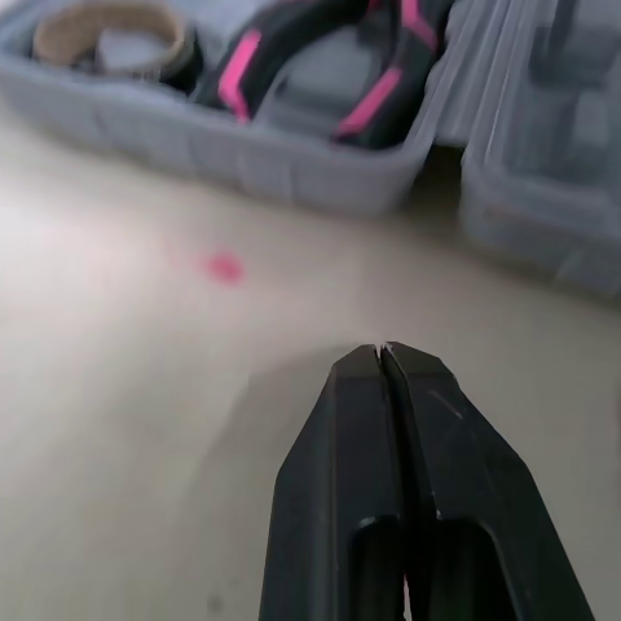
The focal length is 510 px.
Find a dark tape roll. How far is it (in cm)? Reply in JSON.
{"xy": [67, 35], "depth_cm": 13.7}
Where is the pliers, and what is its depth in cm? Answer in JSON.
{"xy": [378, 123], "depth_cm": 11.6}
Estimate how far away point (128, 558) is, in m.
0.078
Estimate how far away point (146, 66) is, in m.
0.130
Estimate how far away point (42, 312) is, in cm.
10.2
